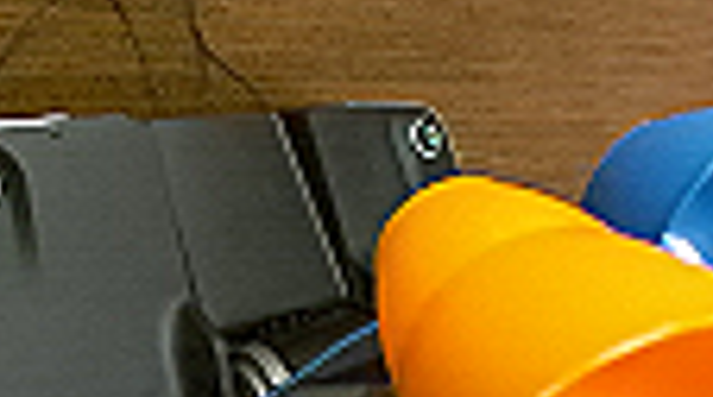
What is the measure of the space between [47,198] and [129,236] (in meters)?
0.076

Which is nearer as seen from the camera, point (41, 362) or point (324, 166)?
point (41, 362)

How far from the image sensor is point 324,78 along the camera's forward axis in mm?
850

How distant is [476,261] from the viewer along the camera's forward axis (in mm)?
152

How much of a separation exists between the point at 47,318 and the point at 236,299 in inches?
7.06

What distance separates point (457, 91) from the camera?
3.308 feet

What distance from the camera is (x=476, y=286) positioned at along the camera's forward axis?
145mm

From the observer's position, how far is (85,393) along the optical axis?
0.455m

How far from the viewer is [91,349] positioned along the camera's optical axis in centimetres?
46.4

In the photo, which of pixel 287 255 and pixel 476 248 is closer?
pixel 476 248

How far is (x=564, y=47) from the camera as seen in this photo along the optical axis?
1.167 metres

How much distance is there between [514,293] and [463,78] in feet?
3.082

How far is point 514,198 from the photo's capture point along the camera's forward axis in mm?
174

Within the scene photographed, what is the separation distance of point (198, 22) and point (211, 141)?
0.250 meters

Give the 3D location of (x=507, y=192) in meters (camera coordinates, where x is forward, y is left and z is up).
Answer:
(0.183, -0.047, 0.002)

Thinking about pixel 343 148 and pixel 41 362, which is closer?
pixel 41 362

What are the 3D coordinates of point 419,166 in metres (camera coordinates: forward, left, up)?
(0.754, -0.081, 0.042)
